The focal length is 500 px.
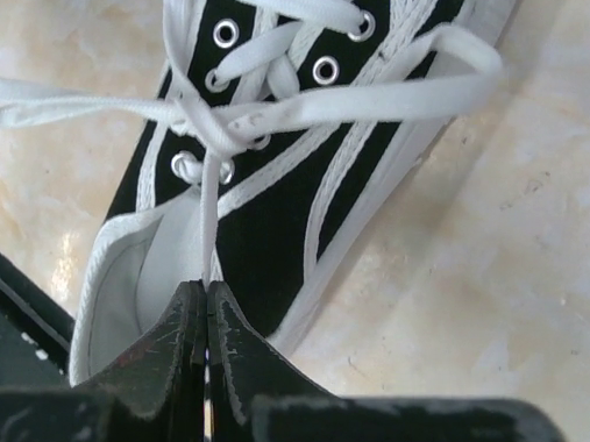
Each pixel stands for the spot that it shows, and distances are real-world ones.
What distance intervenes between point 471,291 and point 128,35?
0.19 m

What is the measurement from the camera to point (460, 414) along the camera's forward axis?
3.5cm

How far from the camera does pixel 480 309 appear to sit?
0.647 ft

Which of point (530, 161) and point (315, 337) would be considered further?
point (315, 337)

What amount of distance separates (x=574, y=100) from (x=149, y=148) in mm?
136

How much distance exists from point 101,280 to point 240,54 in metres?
0.09

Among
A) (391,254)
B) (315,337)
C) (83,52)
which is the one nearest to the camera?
(391,254)

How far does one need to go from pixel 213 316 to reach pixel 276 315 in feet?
0.22

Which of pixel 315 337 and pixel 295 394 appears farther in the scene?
pixel 315 337

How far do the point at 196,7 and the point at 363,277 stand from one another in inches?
4.81

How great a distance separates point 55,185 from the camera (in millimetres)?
282

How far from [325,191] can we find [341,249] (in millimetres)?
26

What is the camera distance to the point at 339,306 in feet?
0.72

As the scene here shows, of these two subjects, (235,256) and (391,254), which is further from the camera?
(391,254)

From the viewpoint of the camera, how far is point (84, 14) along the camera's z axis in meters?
0.25

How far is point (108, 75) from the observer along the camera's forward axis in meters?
0.25

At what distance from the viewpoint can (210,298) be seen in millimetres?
122

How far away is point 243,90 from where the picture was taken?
0.16m

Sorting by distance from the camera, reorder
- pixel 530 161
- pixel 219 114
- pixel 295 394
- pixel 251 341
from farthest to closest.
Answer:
pixel 530 161 → pixel 219 114 → pixel 251 341 → pixel 295 394

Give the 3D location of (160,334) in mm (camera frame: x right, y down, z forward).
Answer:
(-27, 22, 96)

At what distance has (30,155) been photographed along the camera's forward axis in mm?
286

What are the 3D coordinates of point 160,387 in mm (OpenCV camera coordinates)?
(-20, 24, 71)

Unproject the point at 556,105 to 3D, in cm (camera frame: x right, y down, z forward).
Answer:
(8.3, -3.7, 17.4)
